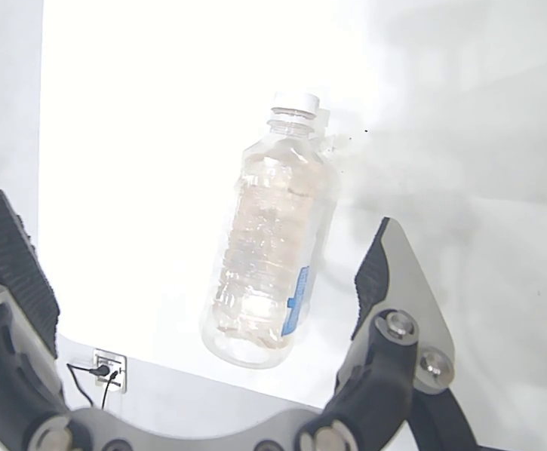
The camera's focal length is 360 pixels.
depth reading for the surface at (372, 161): 26.9 cm.
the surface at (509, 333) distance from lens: 27.0 cm.
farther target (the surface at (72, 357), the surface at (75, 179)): The surface at (72, 357).
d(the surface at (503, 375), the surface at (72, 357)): 113.8 cm.
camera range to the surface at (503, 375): 27.4 cm.
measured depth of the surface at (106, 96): 29.3 cm.
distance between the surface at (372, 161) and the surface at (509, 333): 14.5 cm.
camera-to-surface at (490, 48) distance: 24.9 cm.
